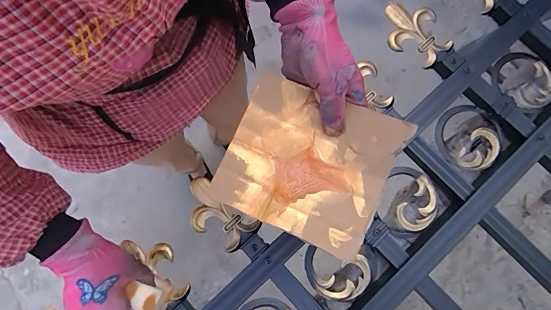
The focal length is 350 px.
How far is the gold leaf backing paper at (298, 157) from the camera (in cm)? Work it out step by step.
Edge pixels: (239, 125), (381, 193)
Actual span ≈ 15.1 cm
Span in the image = √((381 - 239)² + (193 - 125)²) = 157 px
Depth = focal length × actual span / span in the image = 350 × 15.1 / 157 = 33.7 cm
